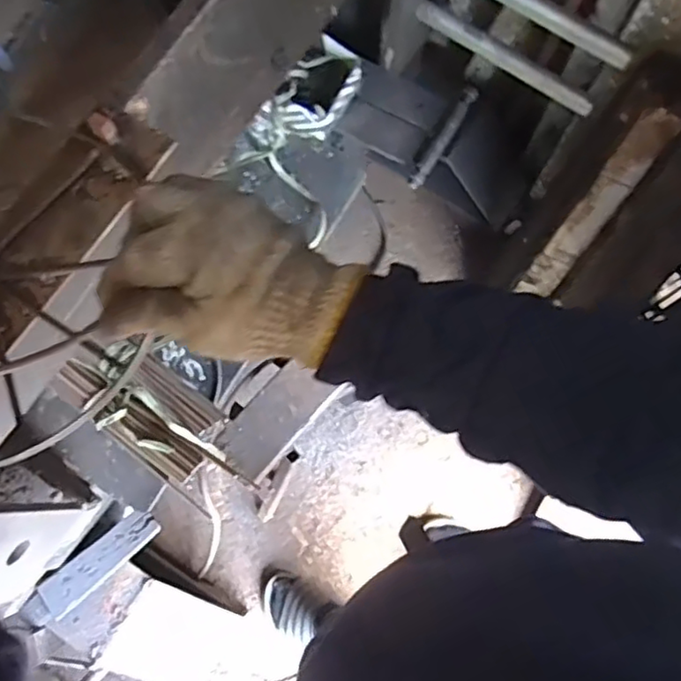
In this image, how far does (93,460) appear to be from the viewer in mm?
936

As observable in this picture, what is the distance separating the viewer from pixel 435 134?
1035mm

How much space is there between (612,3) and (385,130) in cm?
36.2

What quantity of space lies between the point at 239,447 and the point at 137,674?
0.528 metres

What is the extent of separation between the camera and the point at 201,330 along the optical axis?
0.355 metres

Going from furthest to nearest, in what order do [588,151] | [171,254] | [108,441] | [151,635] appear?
[151,635] → [588,151] → [108,441] → [171,254]

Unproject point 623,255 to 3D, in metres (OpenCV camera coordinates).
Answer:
(0.454, -0.137, 1.037)

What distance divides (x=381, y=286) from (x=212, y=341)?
0.323ft

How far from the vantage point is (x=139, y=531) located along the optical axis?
3.405ft

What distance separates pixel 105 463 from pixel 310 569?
52.2 cm

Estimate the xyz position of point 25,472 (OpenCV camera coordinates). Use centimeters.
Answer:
(-41.6, 17.4, 85.5)

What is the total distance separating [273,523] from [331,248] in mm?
580

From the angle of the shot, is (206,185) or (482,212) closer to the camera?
(206,185)

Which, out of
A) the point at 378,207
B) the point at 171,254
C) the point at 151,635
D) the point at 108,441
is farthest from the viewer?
the point at 378,207

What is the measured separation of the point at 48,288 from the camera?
415 mm

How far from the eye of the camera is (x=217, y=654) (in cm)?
123.8

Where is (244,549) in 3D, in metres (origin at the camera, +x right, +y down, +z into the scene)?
(-0.191, 0.417, 1.291)

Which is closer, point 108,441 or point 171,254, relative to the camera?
point 171,254

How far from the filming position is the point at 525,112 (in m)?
1.193

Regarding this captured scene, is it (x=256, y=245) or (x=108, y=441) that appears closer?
(x=256, y=245)

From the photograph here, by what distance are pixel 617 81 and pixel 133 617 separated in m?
1.227

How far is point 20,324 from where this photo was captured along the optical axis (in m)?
0.409

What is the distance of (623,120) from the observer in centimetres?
86.3
